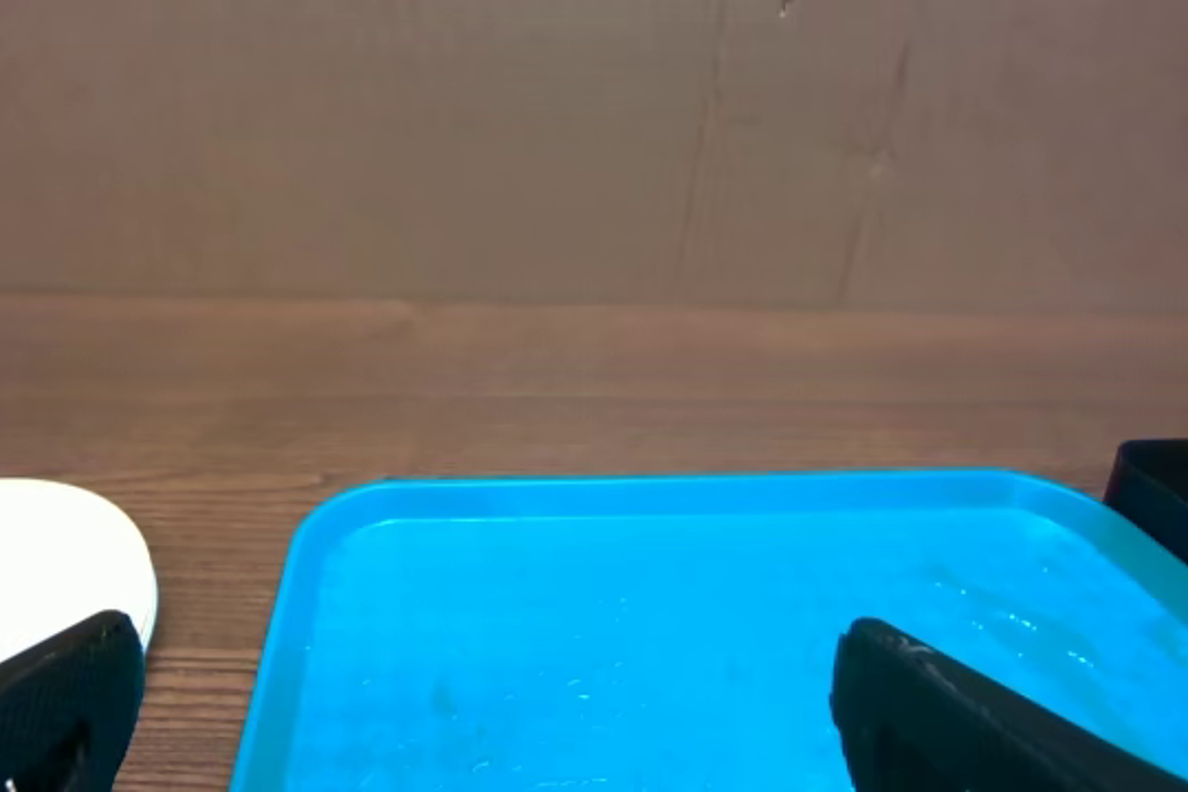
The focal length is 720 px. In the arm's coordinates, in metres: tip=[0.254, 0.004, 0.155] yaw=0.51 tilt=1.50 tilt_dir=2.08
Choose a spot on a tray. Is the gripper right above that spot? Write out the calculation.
Tray: at (546, 634)
Going straight down, the gripper lands: below the image
Offset right in the image: about 0.030 m
Offset up in the image: about 0.145 m
Image right, in the arm's axes = (cos(yaw), sin(yaw)) = (cos(0.51), sin(0.51)) = (0.873, 0.488)
Image up, in the arm's axes = (-sin(yaw), cos(yaw)) = (-0.488, 0.873)
Move = offset right * image right + offset up * image up = 0.030 * (0.873, 0.488) + 0.145 * (-0.488, 0.873) = (-0.045, 0.141) m
New position = tip + move = (0.254, 0.004) + (-0.045, 0.141) = (0.209, 0.145) m
Length of the move = sqrt((-0.045)^2 + 0.141^2) = 0.148 m
Lined up (within 0.02 m)? 0.148 >= 0.02, so no
